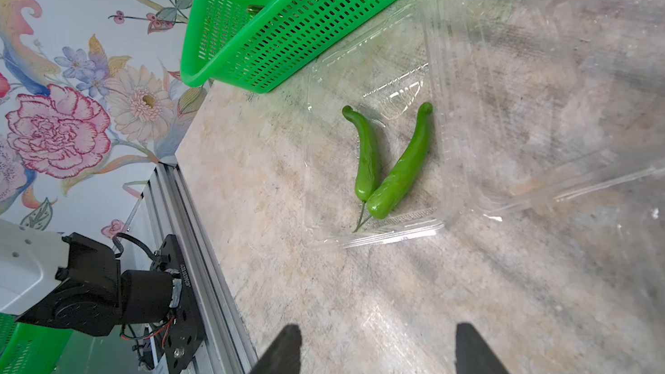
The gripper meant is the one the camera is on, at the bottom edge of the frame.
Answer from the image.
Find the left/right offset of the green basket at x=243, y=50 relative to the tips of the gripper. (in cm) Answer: Left by 15.7 centimetres.
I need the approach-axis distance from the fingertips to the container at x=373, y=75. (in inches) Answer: 10.8 inches.
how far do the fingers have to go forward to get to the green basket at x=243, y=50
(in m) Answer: 0.310 metres.
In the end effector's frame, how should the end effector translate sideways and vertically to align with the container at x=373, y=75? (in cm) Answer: Left by 0.6 centimetres and up by 3.1 centimetres.
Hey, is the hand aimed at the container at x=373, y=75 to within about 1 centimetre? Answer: Nope.
